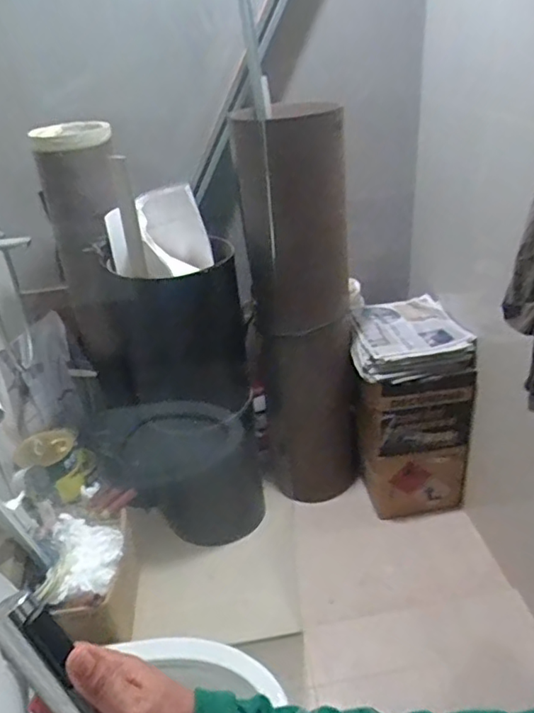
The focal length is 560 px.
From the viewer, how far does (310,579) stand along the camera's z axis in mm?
1656

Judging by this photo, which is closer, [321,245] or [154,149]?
[321,245]

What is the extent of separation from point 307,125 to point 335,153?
0.443 feet

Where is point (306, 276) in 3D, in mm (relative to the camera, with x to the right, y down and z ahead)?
(117, -238, 1662)

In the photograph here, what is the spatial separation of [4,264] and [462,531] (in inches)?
66.33

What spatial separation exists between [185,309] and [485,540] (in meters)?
1.274

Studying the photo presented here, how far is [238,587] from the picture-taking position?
5.413 ft

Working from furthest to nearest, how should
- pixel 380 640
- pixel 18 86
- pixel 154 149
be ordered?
pixel 154 149 → pixel 18 86 → pixel 380 640

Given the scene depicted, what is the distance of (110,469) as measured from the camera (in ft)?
6.281

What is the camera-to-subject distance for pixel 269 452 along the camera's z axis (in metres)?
1.983

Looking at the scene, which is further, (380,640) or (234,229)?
(234,229)

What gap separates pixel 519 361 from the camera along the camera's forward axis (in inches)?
65.05

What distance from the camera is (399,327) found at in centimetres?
179.8

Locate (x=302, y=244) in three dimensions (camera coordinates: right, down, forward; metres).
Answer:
(0.101, -0.322, 1.616)

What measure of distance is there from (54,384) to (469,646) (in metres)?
1.413

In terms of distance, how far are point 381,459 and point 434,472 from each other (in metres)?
0.186

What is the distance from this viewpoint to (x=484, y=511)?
1.927 m

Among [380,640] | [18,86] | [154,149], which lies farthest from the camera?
[154,149]

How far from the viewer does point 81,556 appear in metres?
1.434

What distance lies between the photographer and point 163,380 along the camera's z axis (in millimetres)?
1921

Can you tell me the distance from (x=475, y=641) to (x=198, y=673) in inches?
29.76

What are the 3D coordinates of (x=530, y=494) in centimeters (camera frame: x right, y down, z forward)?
(88.1, 46.0, 187.3)

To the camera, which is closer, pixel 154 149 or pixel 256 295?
pixel 256 295
